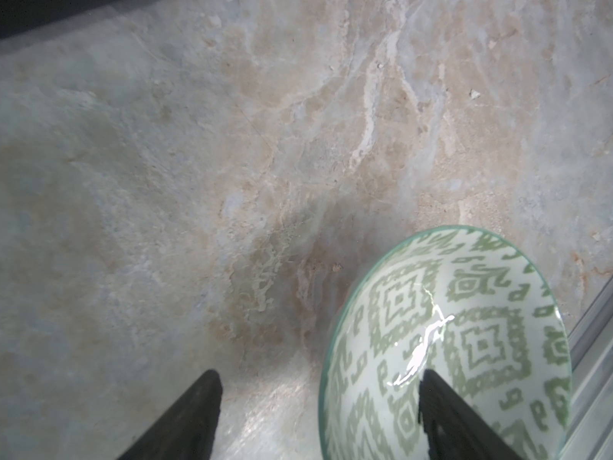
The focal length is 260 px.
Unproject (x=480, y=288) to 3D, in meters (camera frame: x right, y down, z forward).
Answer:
(0.092, 0.029, 0.130)

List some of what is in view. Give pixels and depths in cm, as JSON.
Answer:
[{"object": "table", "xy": [158, 159], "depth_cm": 13.1}]

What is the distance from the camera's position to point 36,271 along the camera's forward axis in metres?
0.118

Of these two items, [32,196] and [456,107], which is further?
[456,107]

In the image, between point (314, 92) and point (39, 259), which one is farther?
point (314, 92)

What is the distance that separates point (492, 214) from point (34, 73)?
264 mm

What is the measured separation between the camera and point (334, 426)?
0.322ft

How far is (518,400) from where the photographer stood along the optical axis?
0.119m

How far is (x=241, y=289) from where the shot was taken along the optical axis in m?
0.136

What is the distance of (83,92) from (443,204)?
20.4 centimetres

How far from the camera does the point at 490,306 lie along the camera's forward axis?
0.130 m

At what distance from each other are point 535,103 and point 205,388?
0.902ft

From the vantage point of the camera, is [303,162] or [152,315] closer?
[152,315]

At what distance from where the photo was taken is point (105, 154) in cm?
12.6

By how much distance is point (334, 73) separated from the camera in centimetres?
15.5

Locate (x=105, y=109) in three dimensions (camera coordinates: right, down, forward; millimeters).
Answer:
(-94, -53, 128)

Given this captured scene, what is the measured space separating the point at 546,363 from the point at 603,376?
0.157m

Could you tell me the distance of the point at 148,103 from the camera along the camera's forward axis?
5.20 inches
